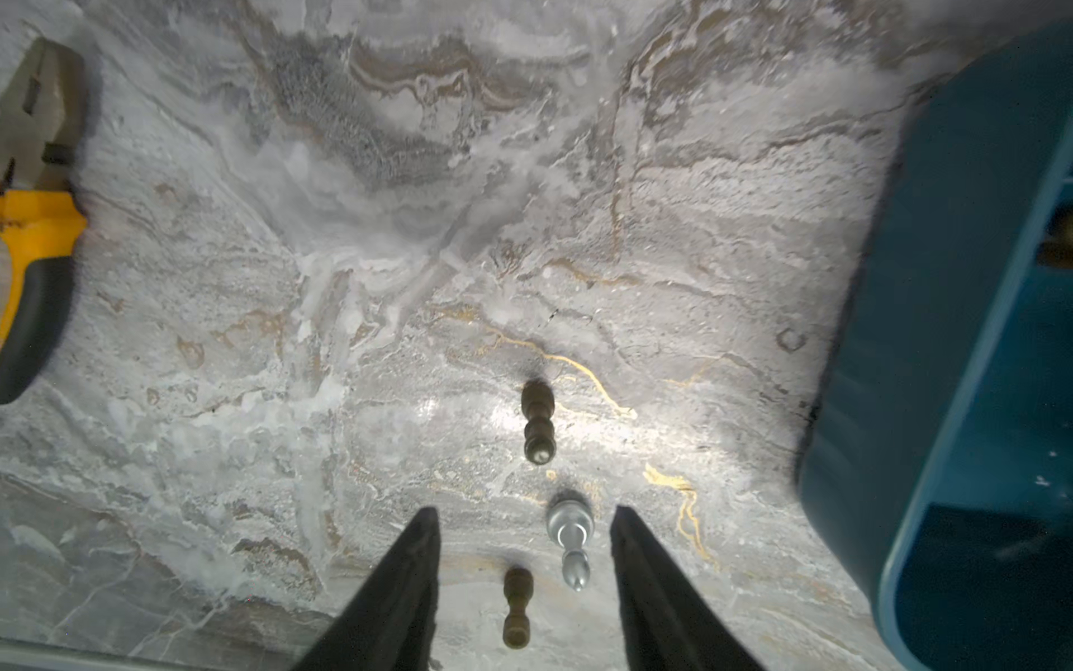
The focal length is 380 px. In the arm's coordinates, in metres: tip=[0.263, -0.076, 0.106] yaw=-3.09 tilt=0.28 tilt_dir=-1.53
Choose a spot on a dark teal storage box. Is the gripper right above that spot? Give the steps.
Dark teal storage box: pixel (936, 467)
Going straight down, the gripper lands at: (527, 392)
Offset right in the image ≈ 0.135 m
Offset up in the image ≈ -0.001 m
Image right, in the arm's axes = (cos(yaw), sin(yaw)) = (cos(-3.09), sin(-3.09)) = (-0.999, -0.052)
Image up, in the arm's axes = (-sin(yaw), cos(yaw)) = (0.052, -0.999)
Move = offset right × image right + offset up × image up = 0.135 × (-0.999, -0.052) + (-0.001) × (0.052, -0.999) = (-0.135, -0.006) m
Target = tip + move = (0.263, -0.076) + (-0.135, -0.006) = (0.128, -0.082) m
Distance to move = √((-0.135)² + (-0.006)²) = 0.135 m
Lined up (within 0.02 m)? 0.135 ≥ 0.02, so no
